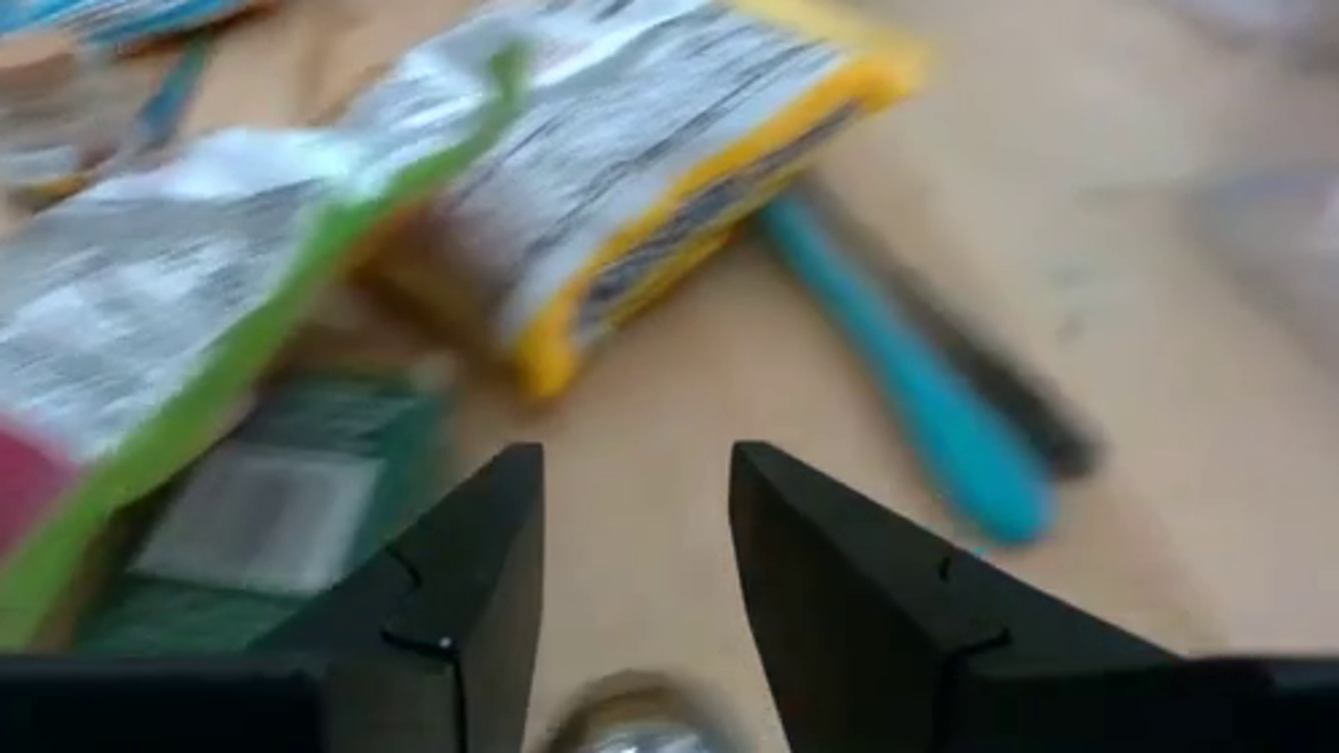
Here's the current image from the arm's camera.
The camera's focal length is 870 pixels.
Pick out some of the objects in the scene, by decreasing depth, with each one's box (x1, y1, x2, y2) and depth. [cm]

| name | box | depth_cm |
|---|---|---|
| teal handled utensil | [99, 29, 217, 177] | 31.3 |
| teal handled utensil | [758, 193, 1052, 544] | 17.9 |
| green snack bag | [75, 370, 447, 654] | 14.0 |

